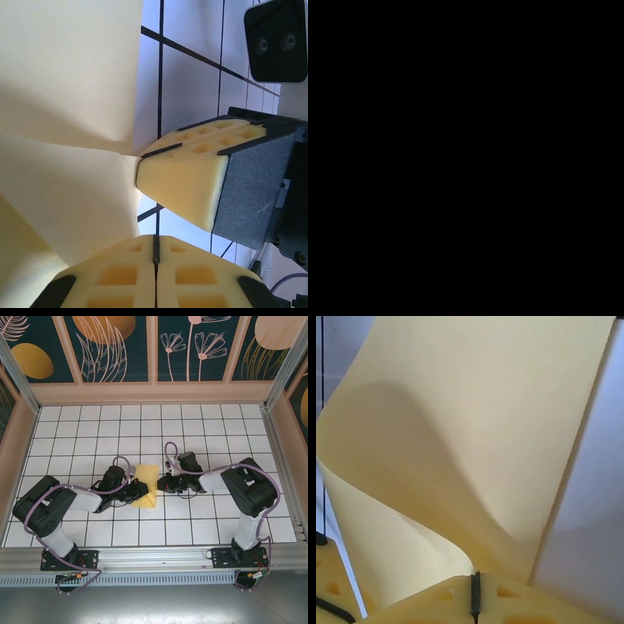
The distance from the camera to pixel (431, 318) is 11.4 cm.
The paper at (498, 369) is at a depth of 9.4 cm.
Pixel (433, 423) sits 11.6 cm from the camera.
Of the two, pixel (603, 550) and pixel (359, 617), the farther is pixel (359, 617).
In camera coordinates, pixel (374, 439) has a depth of 13.9 cm.
